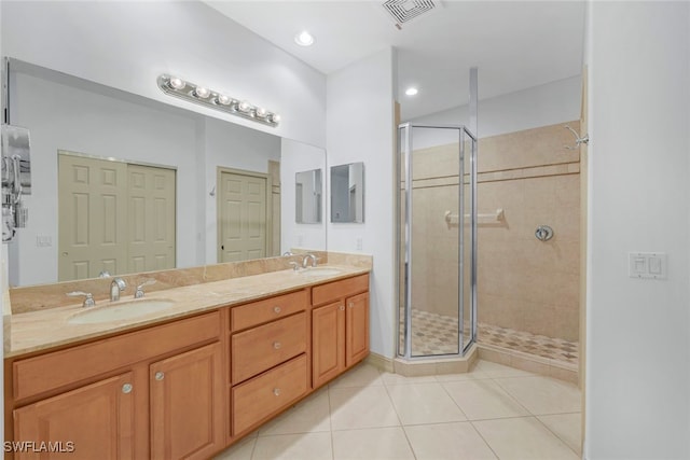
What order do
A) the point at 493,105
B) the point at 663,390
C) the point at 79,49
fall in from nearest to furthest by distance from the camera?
the point at 663,390 → the point at 79,49 → the point at 493,105

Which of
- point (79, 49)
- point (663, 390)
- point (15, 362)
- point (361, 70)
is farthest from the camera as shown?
point (361, 70)

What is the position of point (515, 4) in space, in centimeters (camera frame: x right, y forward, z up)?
(114, 205, 150)

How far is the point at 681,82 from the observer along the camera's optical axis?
1.21m

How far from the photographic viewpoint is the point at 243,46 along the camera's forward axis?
91.0 inches

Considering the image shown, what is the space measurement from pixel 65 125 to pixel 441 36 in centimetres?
252

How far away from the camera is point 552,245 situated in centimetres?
301

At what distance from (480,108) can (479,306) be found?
7.34ft

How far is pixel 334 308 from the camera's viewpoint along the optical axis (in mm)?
2287

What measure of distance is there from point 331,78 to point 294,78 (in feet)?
1.41

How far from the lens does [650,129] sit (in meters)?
1.25

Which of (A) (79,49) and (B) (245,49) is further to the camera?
(B) (245,49)

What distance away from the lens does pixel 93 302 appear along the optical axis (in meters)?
1.54

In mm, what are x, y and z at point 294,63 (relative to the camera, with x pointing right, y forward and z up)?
(-439, 2689, 1465)

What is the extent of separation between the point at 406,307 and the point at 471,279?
71cm

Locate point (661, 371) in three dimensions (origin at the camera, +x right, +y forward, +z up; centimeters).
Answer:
(126, 122, -56)

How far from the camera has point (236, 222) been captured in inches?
92.3

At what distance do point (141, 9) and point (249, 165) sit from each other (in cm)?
109

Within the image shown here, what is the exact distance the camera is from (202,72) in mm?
2074

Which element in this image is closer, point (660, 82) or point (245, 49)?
point (660, 82)

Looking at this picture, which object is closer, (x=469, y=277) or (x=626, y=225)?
(x=626, y=225)

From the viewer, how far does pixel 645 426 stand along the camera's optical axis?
1248 mm

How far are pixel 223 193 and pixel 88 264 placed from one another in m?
0.91
